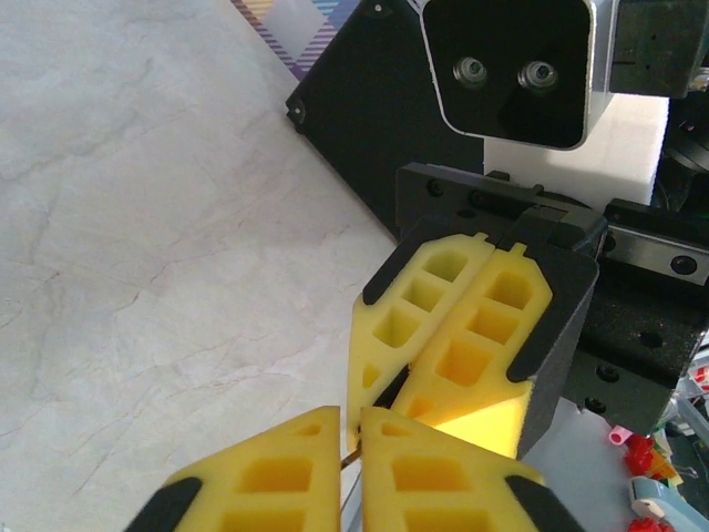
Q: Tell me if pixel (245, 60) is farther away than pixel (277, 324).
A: yes
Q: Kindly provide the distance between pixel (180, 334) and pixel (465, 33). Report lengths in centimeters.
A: 30.6
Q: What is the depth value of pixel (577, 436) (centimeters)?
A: 62.0
